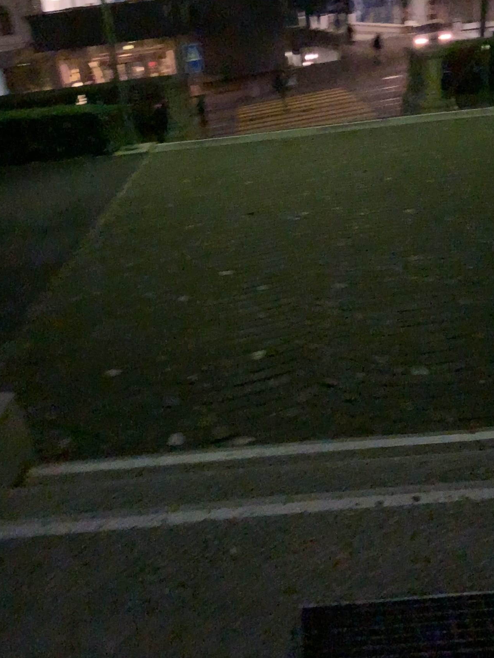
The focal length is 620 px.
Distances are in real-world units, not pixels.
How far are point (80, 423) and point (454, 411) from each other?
181 cm

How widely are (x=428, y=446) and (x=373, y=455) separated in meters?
0.21

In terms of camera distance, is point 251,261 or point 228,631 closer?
point 228,631

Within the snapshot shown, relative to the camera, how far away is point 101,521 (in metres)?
1.91

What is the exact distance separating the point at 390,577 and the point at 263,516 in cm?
41

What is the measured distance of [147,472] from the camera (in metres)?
2.42

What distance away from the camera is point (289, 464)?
2.34m

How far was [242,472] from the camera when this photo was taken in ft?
7.47

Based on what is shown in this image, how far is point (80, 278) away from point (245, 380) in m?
2.23

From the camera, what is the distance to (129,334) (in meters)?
3.99

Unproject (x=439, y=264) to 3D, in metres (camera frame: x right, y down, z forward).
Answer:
(1.39, -0.47, 4.42)

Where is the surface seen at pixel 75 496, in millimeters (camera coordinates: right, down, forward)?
(-619, 601, 2251)

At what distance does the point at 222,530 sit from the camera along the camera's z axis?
182cm

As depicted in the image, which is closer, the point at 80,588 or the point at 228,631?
the point at 228,631

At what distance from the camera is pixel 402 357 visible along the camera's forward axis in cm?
337

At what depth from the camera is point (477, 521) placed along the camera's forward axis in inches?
68.4

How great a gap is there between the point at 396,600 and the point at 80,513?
1064 millimetres

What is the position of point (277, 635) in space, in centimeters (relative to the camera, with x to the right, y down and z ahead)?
(7, 73, 149)

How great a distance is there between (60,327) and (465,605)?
3300mm

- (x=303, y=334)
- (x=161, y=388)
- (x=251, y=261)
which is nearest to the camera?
(x=161, y=388)

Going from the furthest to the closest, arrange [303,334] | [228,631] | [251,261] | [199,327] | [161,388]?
1. [251,261]
2. [199,327]
3. [303,334]
4. [161,388]
5. [228,631]

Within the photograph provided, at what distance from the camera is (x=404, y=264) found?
4.50 metres

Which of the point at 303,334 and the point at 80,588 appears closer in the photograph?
the point at 80,588
